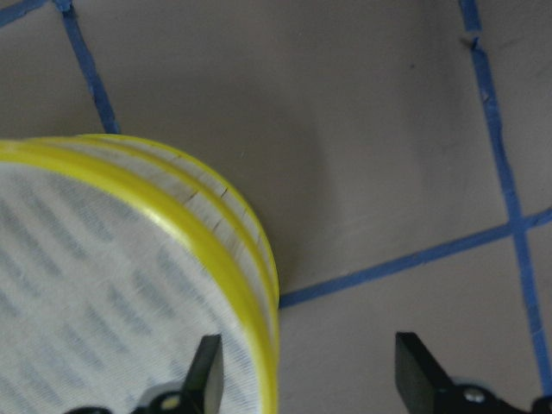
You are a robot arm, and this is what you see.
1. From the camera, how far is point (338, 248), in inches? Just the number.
11.1
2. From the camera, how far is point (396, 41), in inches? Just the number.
10.0
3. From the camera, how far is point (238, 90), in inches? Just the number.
10.3
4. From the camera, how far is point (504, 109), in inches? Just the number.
10.4
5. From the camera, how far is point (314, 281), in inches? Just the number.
11.3
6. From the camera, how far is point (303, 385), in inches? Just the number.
11.9
